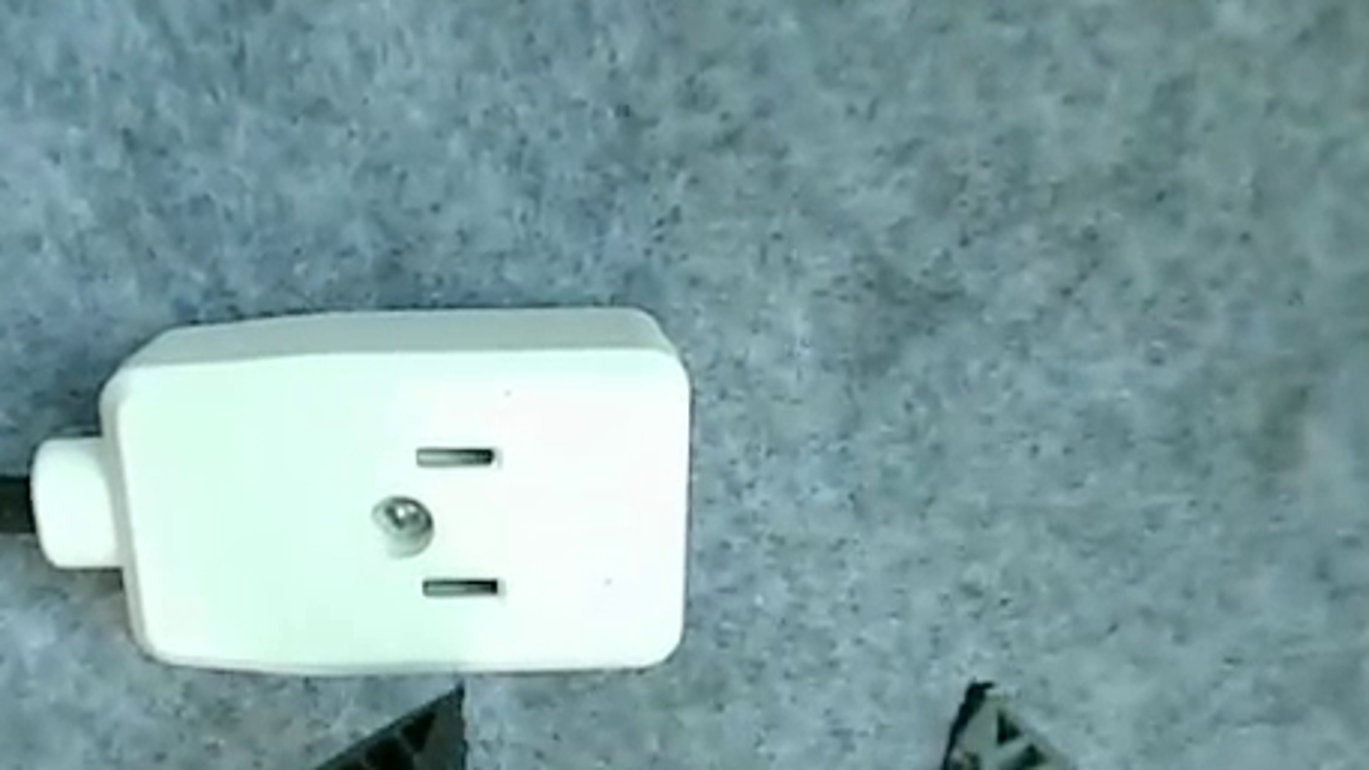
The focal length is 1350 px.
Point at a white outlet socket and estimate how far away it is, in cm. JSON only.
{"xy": [390, 492], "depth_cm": 11.6}
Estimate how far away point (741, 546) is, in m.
0.140
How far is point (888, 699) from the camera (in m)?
0.147
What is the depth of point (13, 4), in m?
0.118
